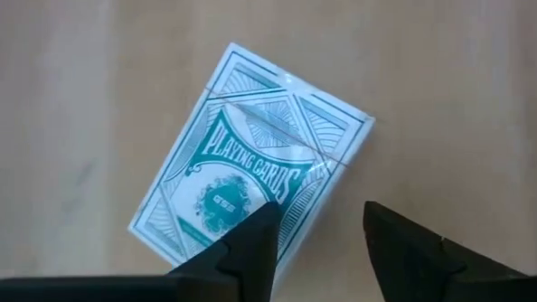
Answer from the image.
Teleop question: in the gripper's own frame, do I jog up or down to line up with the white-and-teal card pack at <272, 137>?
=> up
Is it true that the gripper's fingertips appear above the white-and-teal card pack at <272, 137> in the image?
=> no
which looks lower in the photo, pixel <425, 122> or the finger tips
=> the finger tips
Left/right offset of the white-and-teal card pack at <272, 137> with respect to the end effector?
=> left 1.8 cm
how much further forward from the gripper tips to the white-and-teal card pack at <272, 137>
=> around 1.4 cm
